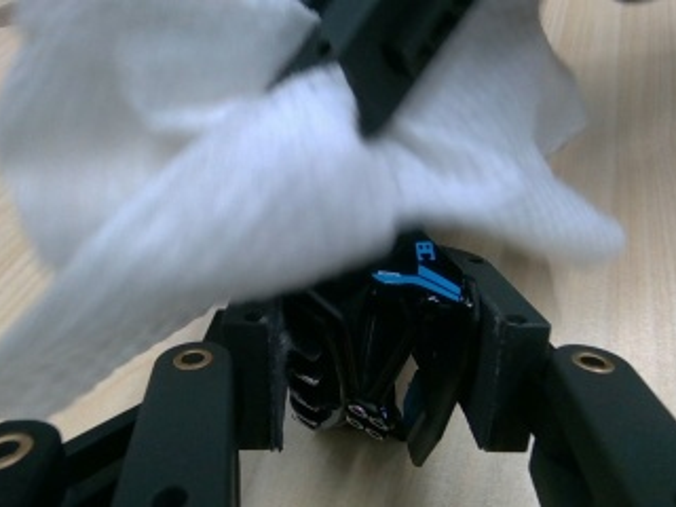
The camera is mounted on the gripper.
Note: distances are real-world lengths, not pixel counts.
How far apart, point to point, are the spot at column 349, row 398 and the spot at column 7, row 288? A rough figure will do.
About 155 mm.
Of the spot at column 455, row 451 and the spot at column 349, row 398, which sits deeper in the scene?
The spot at column 455, row 451.
Say how far the spot at column 491, row 328 is from the spot at column 400, row 292. A rough figure will do.
About 16 mm.
What distance separates the spot at column 573, row 151 from the camera? A rough figure will do.
About 192 mm.
Depth estimate for the spot at column 7, row 288, please. A rough figure will do.
About 171 mm.
